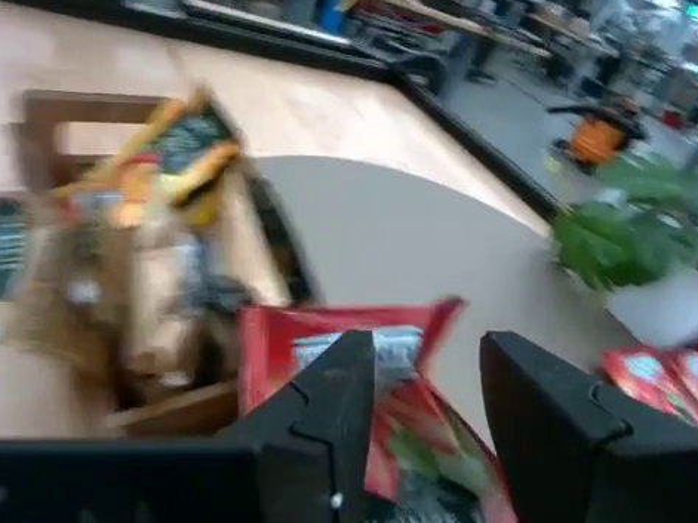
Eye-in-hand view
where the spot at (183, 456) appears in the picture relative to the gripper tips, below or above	below
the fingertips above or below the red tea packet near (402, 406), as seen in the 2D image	above
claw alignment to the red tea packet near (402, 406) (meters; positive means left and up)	(0.01, -0.02)
